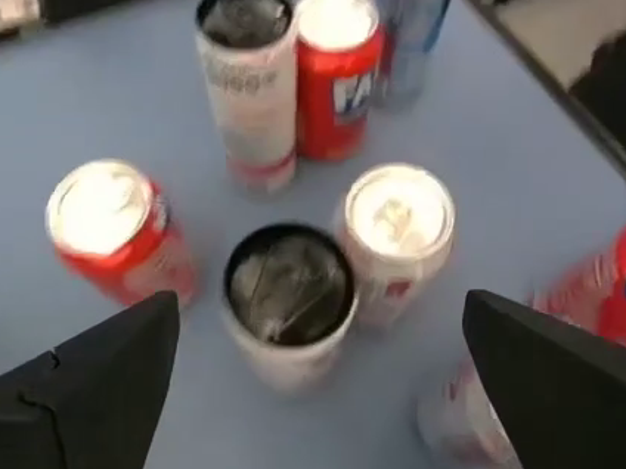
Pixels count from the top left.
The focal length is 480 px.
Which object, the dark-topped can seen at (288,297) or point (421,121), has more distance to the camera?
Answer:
Point (421,121)
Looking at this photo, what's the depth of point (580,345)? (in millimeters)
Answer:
Approximately 80 mm
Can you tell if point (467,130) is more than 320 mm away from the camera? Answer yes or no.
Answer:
Yes
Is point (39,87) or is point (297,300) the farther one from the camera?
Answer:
Point (39,87)
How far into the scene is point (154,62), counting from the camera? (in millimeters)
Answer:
Approximately 477 mm
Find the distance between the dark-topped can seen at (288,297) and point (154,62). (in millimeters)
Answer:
Approximately 369 mm
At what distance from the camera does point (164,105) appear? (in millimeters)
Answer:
Approximately 448 mm
